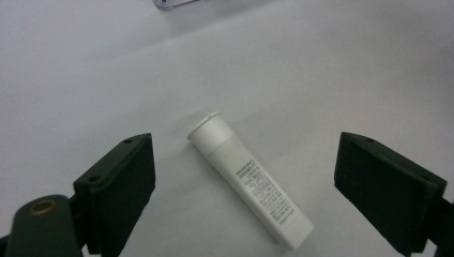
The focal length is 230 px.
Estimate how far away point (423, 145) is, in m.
0.187
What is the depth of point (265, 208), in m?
0.128
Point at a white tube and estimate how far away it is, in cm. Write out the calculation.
Position in the image: (248, 187)
Edge pixels: (201, 124), (302, 242)
Apparent size = √((302 - 201)² + (242 - 124)²) = 155 px
Actual size ≈ 8.6 cm
Depth = focal length × actual size / apparent size = 230 × 8.6 / 155 = 12.8 cm
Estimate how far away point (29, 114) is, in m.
0.144
